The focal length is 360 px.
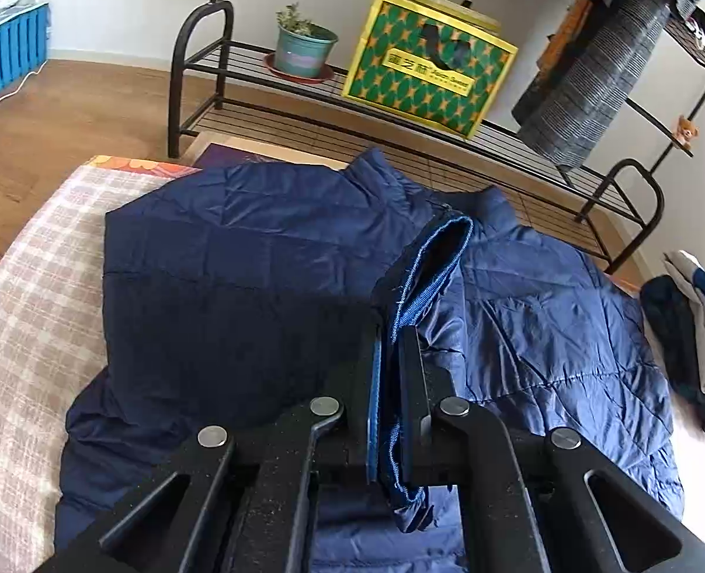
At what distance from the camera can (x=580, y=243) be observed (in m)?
1.12

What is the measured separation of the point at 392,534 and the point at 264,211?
0.971 ft

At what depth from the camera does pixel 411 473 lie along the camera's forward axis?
7.1cm

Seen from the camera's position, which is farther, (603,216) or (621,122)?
(603,216)

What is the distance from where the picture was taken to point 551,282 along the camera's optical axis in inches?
14.99

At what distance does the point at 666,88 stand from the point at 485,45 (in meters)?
1.04

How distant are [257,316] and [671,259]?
594 millimetres

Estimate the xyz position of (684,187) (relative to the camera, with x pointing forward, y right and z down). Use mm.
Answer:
(973, 1371, -363)

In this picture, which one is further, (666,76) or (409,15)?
(666,76)

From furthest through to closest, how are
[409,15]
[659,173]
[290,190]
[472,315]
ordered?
[659,173] → [409,15] → [290,190] → [472,315]

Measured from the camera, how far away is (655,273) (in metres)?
1.12

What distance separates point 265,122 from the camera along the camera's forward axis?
3.248 feet

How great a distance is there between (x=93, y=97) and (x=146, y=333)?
1.22m

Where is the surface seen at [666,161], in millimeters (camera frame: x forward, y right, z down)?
(1065, 1381, -510)

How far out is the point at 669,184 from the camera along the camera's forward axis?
41.55 inches

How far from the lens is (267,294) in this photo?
0.28 metres

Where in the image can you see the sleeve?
(432, 273)

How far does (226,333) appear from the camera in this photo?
0.25m
